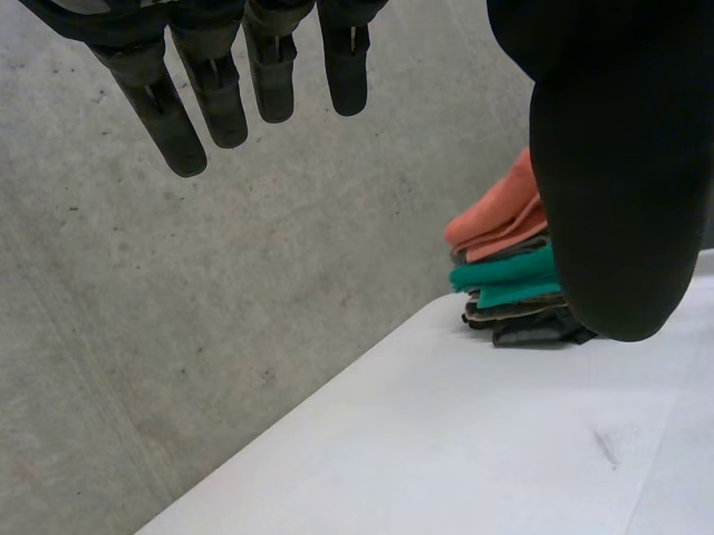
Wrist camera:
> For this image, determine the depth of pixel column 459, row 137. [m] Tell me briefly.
The depth of pixel column 459, row 137 is 1.142 m.
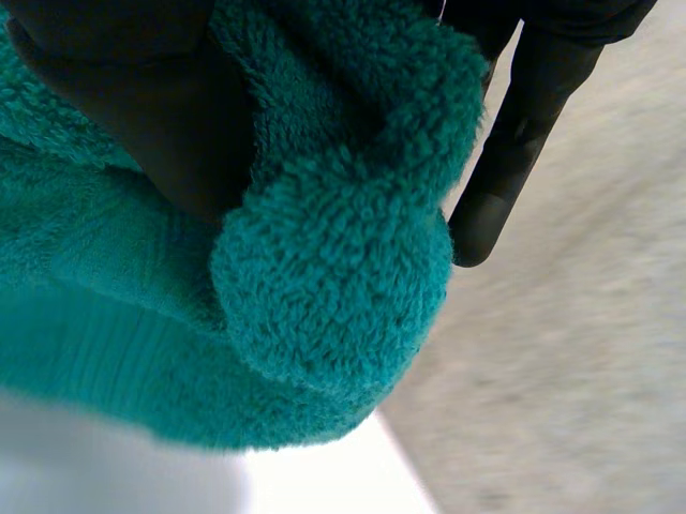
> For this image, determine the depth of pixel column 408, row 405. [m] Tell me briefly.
The depth of pixel column 408, row 405 is 0.593 m.
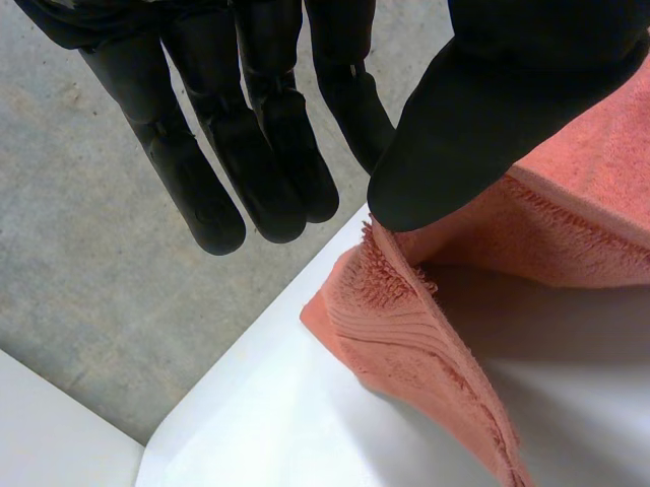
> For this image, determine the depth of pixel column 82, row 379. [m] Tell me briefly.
The depth of pixel column 82, row 379 is 0.581 m.
